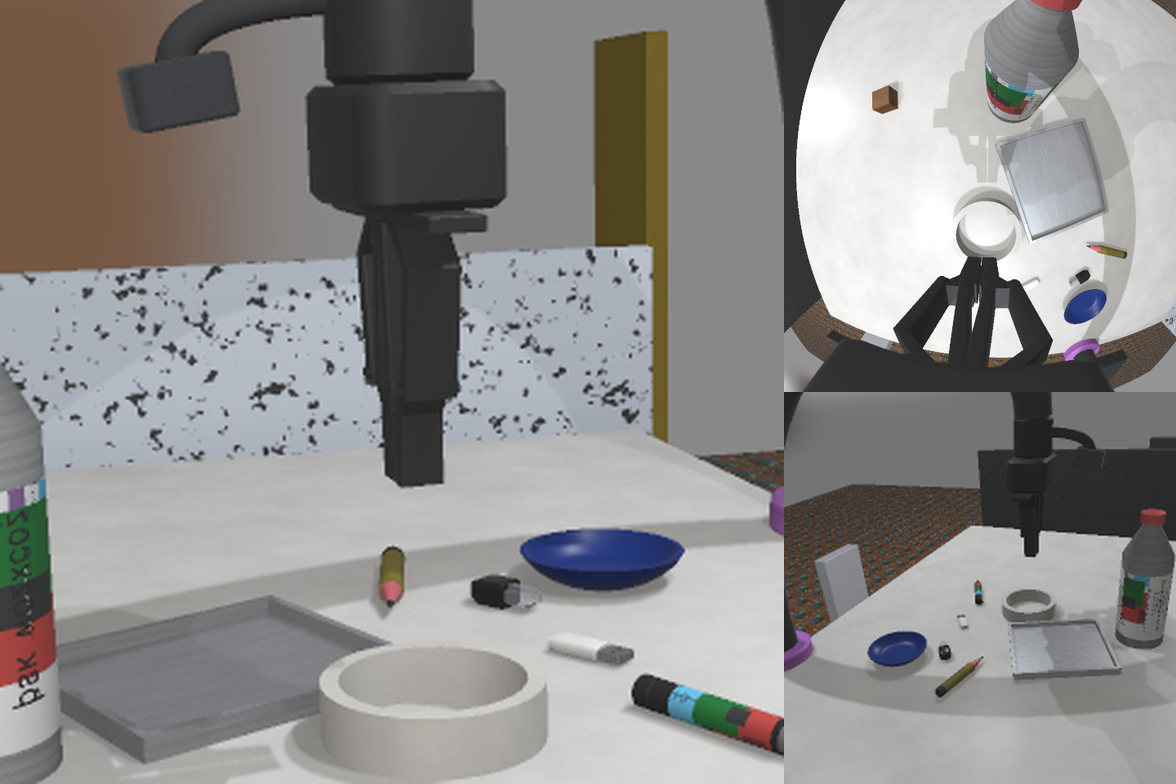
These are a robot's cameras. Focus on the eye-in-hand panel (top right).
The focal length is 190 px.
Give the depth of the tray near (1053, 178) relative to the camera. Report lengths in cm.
23.3
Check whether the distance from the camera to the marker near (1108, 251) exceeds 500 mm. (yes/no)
No.
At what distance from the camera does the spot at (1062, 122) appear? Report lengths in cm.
22.2
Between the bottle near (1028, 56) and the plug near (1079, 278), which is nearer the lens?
bottle
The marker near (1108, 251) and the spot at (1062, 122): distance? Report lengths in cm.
21.1
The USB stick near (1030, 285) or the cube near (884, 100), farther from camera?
USB stick
